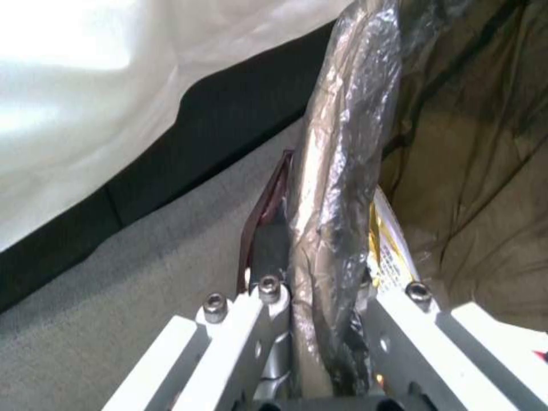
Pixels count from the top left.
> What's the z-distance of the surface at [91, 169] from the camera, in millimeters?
162 mm, roughly.
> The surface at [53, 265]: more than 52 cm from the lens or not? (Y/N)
N
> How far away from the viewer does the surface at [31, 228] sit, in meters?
I'd say 0.164 m.
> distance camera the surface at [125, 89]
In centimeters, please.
It's roughly 14.0 cm from the lens.
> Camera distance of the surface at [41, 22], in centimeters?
10.5 cm, roughly.
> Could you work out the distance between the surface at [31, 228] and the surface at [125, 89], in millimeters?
Roughly 92 mm.
